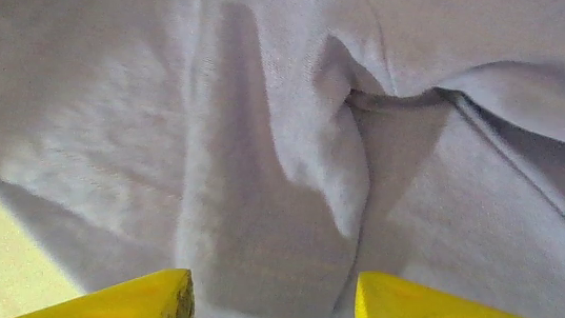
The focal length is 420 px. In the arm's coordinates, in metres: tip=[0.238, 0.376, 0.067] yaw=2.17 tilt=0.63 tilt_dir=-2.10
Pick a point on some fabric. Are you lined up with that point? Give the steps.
Fabric: at (279, 94)
Going straight down, the gripper lands at: (317, 254)
Error right in the image ≈ -0.014 m
Error up in the image ≈ 0.056 m
Image right, in the arm's axes = (cos(yaw), sin(yaw)) = (cos(2.17), sin(2.17)) = (-0.564, 0.826)
Image up, in the arm's axes = (-sin(yaw), cos(yaw)) = (-0.826, -0.564)
Move = error right × image right + error up × image up = -0.014 × (-0.564, 0.826) + 0.056 × (-0.826, -0.564) = (-0.038, -0.043) m
Target = tip + move = (0.238, 0.376) + (-0.038, -0.043) = (0.200, 0.333) m
Distance to move = √((-0.038)² + (-0.043)²) = 0.057 m
Lined up (within 0.02 m)? 0.057 ≥ 0.02, so no
